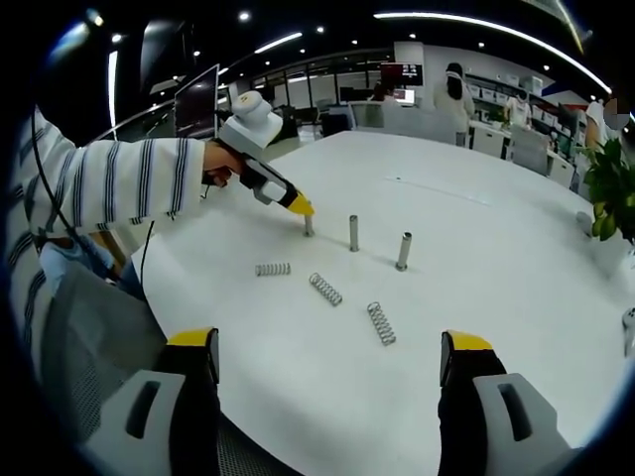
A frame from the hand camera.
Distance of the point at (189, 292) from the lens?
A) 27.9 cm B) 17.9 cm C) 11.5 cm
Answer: A)
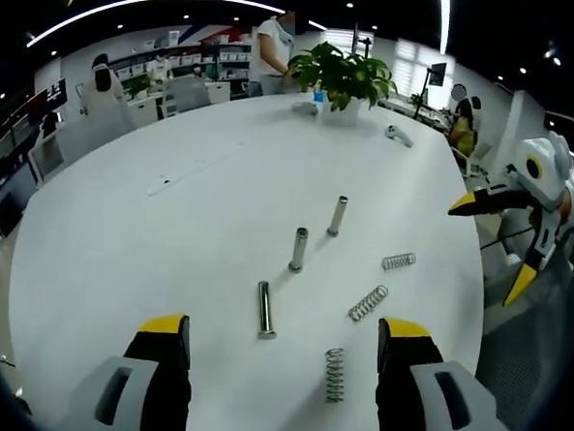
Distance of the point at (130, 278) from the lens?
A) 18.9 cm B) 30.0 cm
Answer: A)
